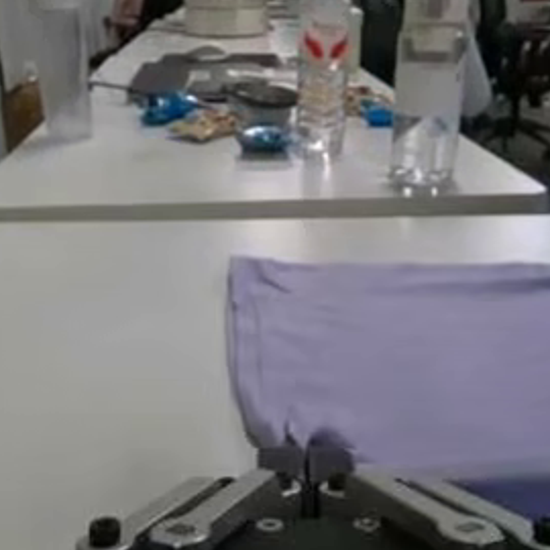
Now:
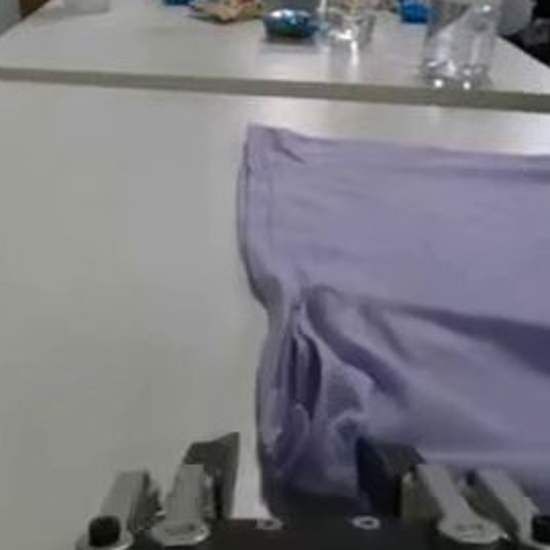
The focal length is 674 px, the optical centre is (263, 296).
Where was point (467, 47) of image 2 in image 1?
[432, 153]
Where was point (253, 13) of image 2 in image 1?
[227, 130]
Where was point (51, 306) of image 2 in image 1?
[55, 467]
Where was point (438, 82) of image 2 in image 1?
[407, 190]
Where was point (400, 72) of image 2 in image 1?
[370, 181]
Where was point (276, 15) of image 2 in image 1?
[249, 133]
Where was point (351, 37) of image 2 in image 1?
[322, 147]
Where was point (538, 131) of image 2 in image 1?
[505, 235]
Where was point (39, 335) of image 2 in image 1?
[45, 500]
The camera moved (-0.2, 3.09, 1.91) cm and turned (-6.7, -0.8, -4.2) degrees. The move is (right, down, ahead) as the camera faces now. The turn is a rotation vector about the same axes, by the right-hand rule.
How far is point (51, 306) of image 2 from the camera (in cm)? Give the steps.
In image 1: (55, 467)
Lens distortion: small
Corrected for the turn = (55, 467) rotated by (6.7, 0.8, 4.2) degrees = (61, 370)
Shift in y = 370 - 306 = 64 px
Pixels from centre = 370 - 296 = 74 px
Depth = (focal length × move down - pixels from centre × move ahead) / shift = (674 × 3.09 - 74 × 1.91) / 64 = (2082.66 - 141.34) / 64 = 1941.32 / 64 = 30.3 cm
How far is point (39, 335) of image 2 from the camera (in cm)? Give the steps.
In image 1: (45, 500)
Lens distortion: small
Corrected for the turn = (45, 500) rotated by (6.7, 0.8, 4.2) degrees = (50, 400)
Shift in y = 400 - 335 = 65 px
Pixels from centre = 400 - 296 = 104 px
Depth = (focal length × move down - pixels from centre × move ahead) / shift = (674 × 3.09 - 104 × 1.91) / 65 = (2082.66 - 198.64) / 65 = 1884.02 / 65 = 29.0 cm
